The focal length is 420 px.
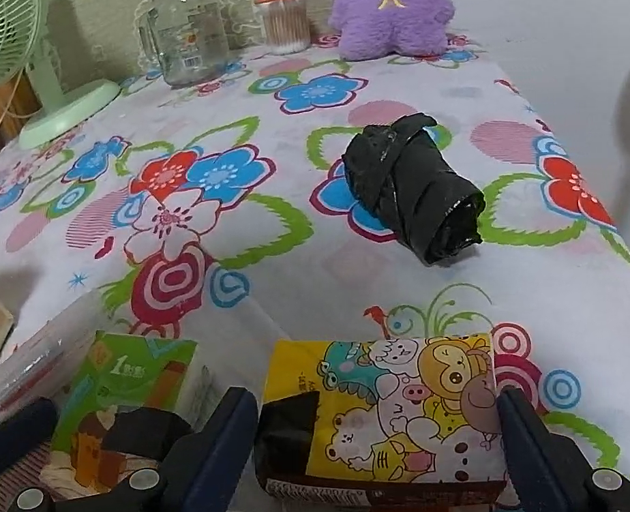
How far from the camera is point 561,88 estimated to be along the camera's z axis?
544 mm

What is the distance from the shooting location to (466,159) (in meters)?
0.24

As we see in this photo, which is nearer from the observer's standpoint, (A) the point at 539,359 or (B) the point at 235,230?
(A) the point at 539,359

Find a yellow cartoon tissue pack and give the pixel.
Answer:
(393, 420)

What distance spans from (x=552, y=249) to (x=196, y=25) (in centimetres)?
43.7

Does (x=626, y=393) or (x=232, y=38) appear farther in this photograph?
(x=232, y=38)

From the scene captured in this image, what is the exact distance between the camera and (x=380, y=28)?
15.55 inches

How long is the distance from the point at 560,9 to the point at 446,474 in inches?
25.26

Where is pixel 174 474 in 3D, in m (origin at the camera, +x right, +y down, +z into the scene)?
(-0.031, 0.045, 0.077)

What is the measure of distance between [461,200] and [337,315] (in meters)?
0.07

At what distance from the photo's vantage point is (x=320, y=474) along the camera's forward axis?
4.03 inches

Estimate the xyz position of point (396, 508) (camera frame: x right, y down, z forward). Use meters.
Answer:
(0.023, 0.079, 0.113)

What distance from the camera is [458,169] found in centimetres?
23.9

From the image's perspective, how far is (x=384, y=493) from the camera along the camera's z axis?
0.325 ft

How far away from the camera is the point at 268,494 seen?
124 millimetres

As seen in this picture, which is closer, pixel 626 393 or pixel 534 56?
pixel 626 393

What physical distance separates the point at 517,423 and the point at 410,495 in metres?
0.04

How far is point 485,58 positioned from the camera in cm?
39.4
